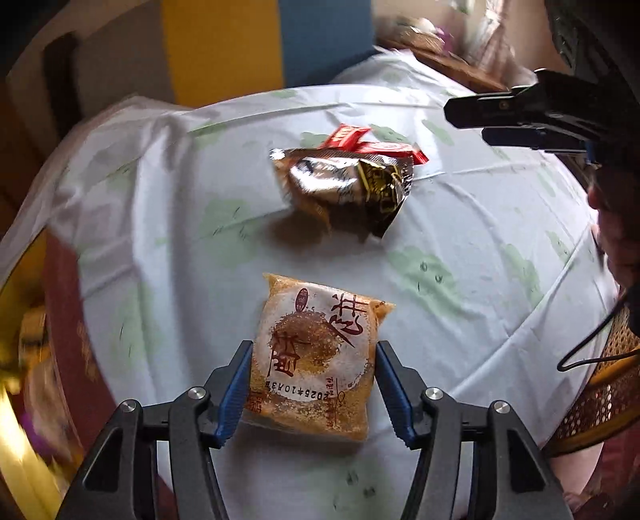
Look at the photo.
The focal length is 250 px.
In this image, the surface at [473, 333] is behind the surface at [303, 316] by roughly 3.0 cm.
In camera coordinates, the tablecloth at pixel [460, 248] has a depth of 17.9 cm.
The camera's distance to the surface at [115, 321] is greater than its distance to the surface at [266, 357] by 2.9 cm.
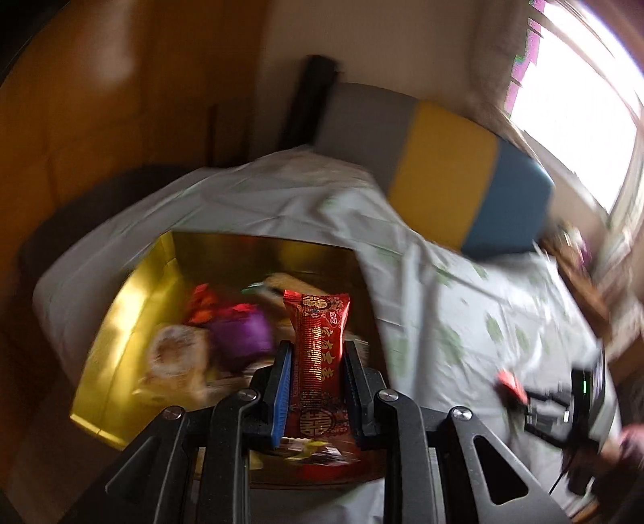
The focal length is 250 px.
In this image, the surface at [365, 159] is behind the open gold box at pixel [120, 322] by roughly 71.2 cm.
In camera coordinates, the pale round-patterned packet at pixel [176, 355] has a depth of 20.3 cm.
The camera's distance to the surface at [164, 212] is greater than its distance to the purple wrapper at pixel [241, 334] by 18.8 cm.
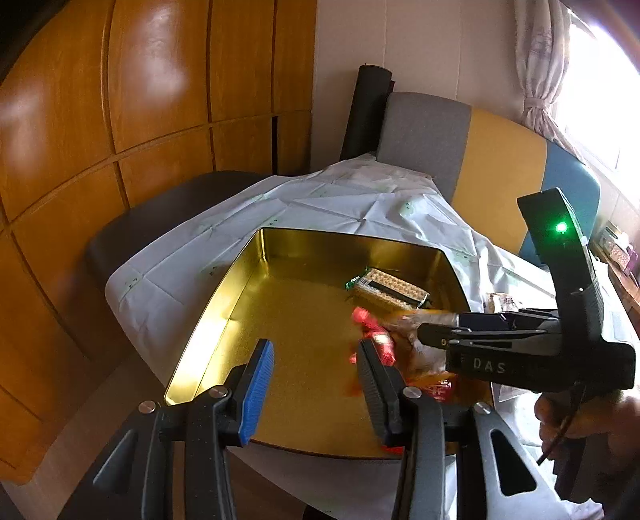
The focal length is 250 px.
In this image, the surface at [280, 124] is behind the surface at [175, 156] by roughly 40.2 cm.
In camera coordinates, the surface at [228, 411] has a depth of 7.0 cm.
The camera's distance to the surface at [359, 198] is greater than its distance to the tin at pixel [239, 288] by 22.9 cm.
